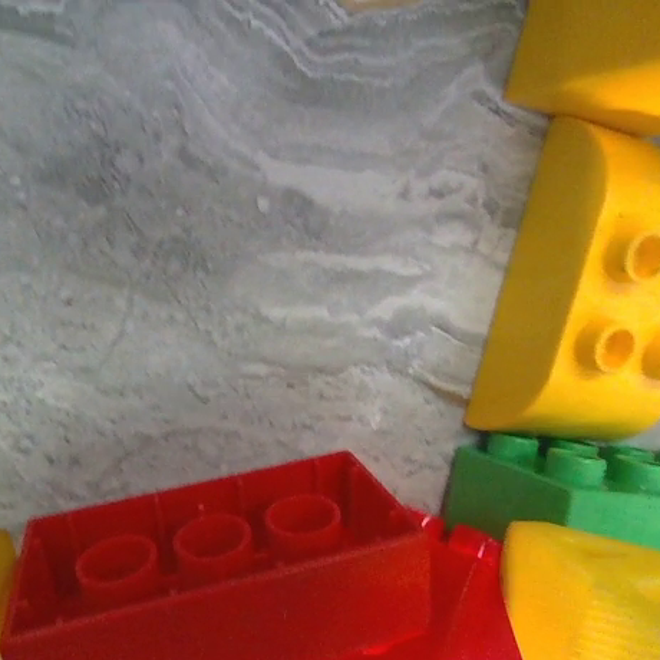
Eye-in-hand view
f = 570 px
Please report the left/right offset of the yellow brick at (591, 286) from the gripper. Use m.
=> 0.059m to the right
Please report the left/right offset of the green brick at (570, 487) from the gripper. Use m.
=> 0.057m to the right
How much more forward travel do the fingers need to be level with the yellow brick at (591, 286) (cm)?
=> 2.4cm
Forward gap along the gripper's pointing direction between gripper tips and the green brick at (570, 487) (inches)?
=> 0.5in
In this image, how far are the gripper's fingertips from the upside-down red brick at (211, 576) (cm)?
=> 1.3cm
